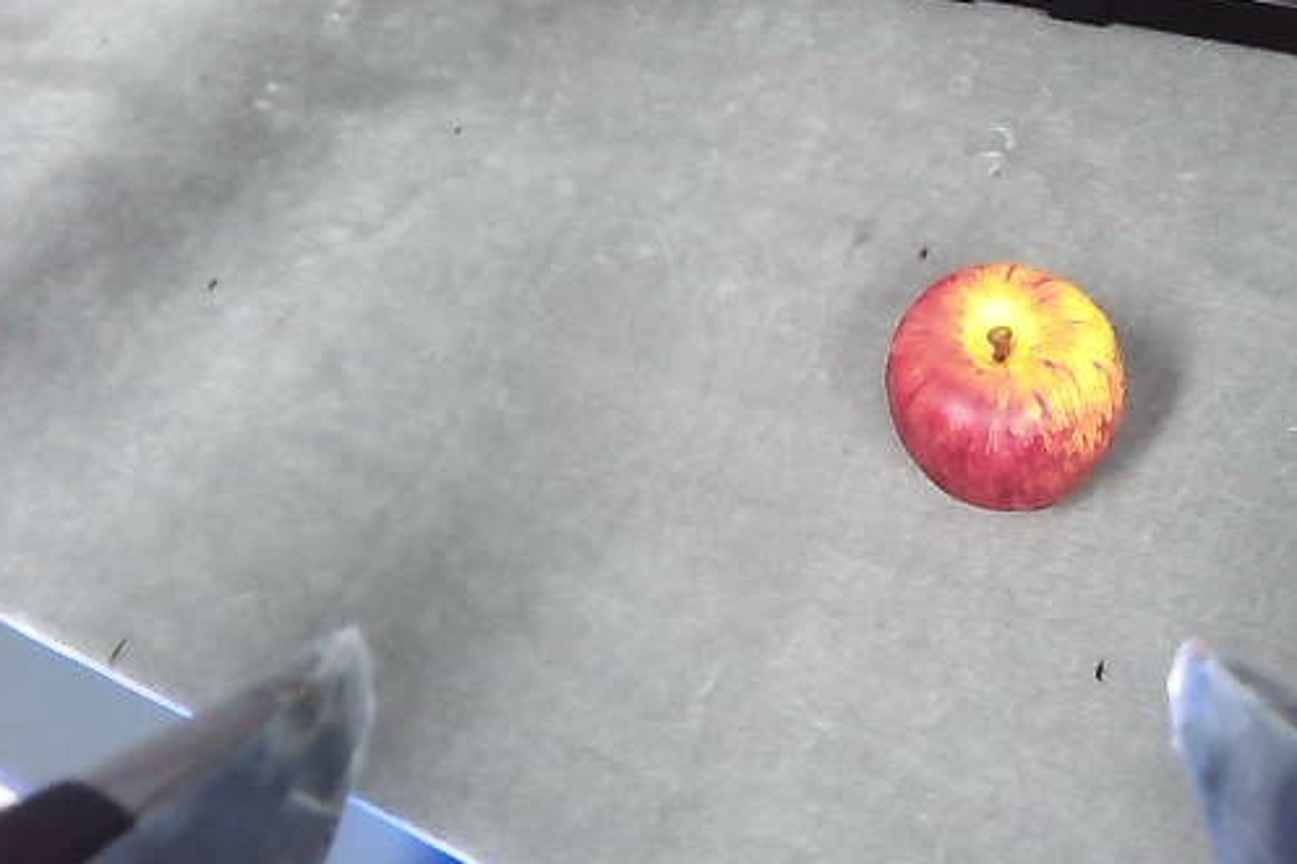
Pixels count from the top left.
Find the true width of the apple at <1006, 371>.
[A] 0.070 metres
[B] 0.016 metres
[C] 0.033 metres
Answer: [A]
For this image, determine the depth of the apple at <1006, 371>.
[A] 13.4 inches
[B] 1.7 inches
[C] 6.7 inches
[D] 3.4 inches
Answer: [A]
